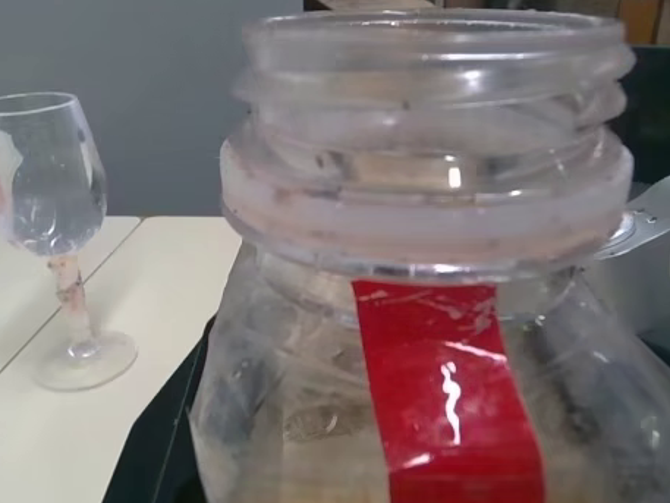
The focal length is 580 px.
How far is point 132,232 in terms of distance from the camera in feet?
1.983

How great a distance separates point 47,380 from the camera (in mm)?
386

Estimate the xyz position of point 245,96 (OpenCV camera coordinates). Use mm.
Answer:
(-11, -19, 70)

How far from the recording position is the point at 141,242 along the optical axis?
581 mm

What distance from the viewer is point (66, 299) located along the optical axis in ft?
1.283

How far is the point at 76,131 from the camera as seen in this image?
1.075 feet

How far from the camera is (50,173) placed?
32.1cm

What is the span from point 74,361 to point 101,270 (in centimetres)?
14.1

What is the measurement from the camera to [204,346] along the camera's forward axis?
76mm

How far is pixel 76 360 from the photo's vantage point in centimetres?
40.6

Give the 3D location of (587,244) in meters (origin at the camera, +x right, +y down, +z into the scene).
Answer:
(0.030, -0.001, 0.068)

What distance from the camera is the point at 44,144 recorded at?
0.314 m

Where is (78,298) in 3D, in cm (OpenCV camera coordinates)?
(-17.6, 3.2, 39.4)
